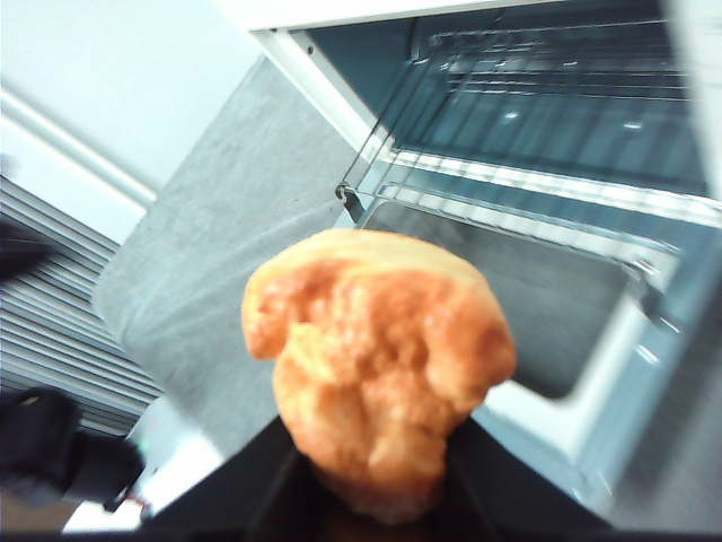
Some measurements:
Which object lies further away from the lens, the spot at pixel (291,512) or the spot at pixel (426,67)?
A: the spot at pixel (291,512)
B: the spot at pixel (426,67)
B
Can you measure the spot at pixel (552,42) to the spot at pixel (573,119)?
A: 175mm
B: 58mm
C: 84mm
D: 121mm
B
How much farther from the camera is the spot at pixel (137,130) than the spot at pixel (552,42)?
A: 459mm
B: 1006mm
B
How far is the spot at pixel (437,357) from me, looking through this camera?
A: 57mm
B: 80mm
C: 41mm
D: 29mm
B
